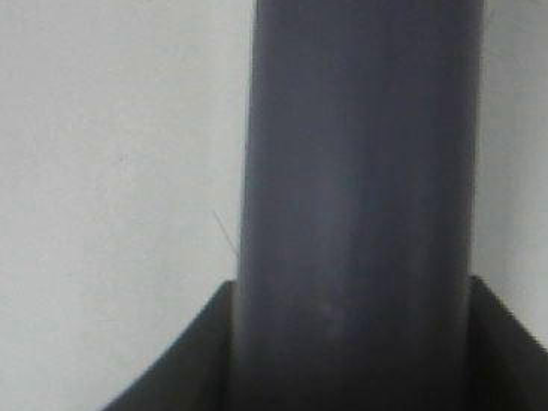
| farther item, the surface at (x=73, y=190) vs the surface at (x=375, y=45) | The surface at (x=73, y=190). |
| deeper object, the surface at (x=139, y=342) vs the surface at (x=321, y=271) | The surface at (x=139, y=342). |
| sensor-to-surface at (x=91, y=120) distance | 9.7 in. |
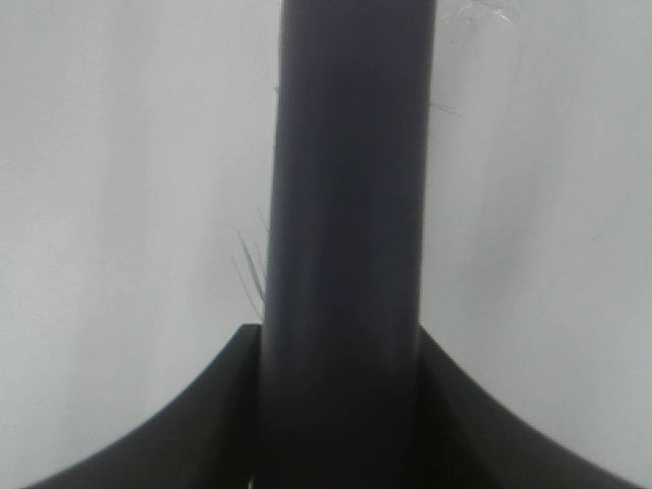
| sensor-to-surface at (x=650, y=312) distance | 12.4 in. |
